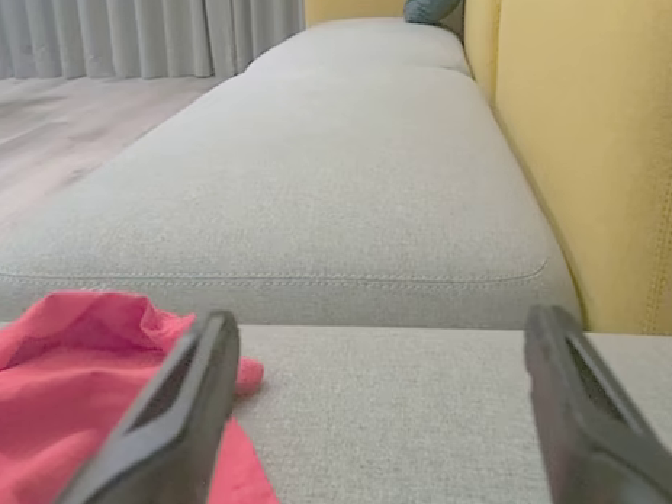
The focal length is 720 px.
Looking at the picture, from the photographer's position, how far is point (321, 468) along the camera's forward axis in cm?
29.6

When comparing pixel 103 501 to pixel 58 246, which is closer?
pixel 103 501

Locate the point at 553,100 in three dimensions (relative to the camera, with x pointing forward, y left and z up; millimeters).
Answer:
(826, -254, 176)

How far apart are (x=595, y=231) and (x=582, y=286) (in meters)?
0.062

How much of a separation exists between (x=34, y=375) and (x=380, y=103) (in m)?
0.900

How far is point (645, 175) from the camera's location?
52.5 centimetres

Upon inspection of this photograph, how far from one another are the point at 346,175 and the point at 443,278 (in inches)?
7.93

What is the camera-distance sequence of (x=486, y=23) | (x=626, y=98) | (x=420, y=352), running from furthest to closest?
(x=486, y=23) → (x=626, y=98) → (x=420, y=352)

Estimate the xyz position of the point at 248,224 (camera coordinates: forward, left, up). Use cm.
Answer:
(66.3, 7.9, 2.5)

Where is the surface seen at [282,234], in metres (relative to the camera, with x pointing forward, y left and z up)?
(0.647, 0.048, 0.015)

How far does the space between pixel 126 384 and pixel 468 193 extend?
510mm

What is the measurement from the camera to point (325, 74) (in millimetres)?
1379

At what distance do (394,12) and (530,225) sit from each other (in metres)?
2.154

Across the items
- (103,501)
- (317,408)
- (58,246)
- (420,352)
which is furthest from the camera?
(58,246)

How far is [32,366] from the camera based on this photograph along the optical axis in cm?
33.5

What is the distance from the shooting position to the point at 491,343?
415 millimetres

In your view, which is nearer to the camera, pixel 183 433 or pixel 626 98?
pixel 183 433

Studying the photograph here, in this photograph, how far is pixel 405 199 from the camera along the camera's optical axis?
0.697 metres

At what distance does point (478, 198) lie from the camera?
0.729 metres

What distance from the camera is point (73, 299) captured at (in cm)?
36.6

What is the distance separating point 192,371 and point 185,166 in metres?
0.732

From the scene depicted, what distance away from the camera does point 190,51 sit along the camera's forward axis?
3804mm

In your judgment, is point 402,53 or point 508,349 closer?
point 508,349
